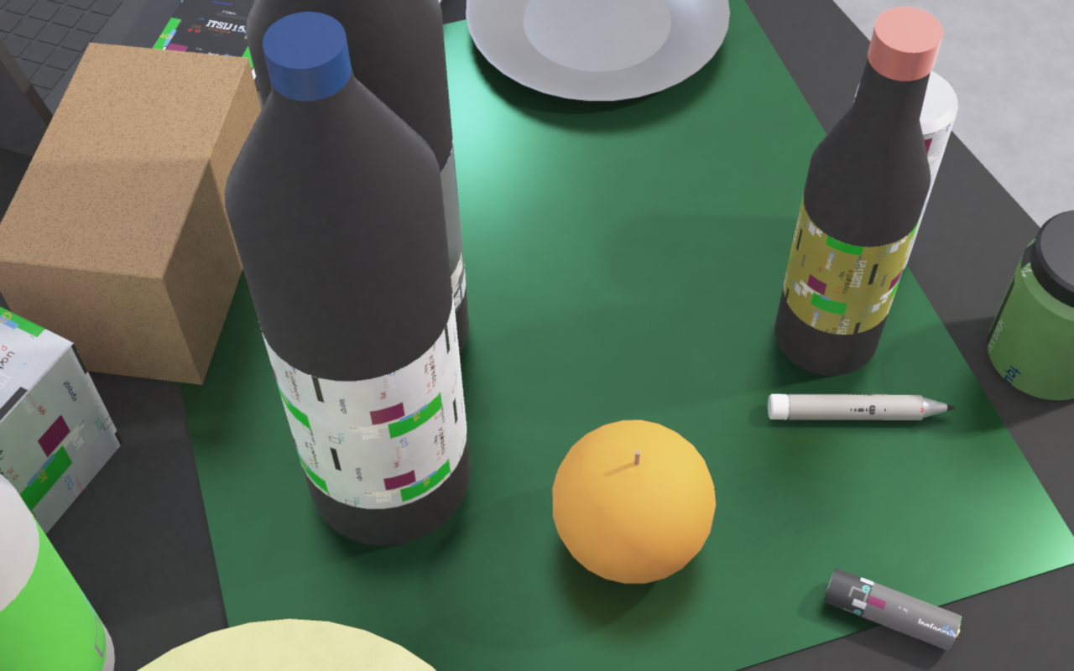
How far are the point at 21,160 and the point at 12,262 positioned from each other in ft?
0.67

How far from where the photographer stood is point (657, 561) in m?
0.66

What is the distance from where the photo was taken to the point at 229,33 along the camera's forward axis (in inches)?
35.70

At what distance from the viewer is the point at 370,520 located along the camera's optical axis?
701 millimetres

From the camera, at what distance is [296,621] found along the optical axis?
0.68m

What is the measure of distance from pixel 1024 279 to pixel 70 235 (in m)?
0.50

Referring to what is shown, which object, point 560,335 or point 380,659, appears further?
point 560,335

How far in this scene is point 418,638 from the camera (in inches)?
27.27

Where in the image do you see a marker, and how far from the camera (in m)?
(853, 407), 0.755 m

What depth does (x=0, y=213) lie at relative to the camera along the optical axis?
86.4cm

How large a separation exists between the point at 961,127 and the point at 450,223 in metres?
1.46

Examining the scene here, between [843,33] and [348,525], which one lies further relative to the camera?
[843,33]

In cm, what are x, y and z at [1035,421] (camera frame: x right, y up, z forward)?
(27.7, -4.8, 76.5)

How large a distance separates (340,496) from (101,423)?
147 millimetres

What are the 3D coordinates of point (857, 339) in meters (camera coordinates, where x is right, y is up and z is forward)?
(0.176, -0.002, 0.756)

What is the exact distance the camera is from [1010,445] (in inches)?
29.69

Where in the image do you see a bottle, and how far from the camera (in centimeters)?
[352,289], 54.6 centimeters

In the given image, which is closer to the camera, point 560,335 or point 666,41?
point 560,335

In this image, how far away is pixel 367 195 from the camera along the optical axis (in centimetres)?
52.6
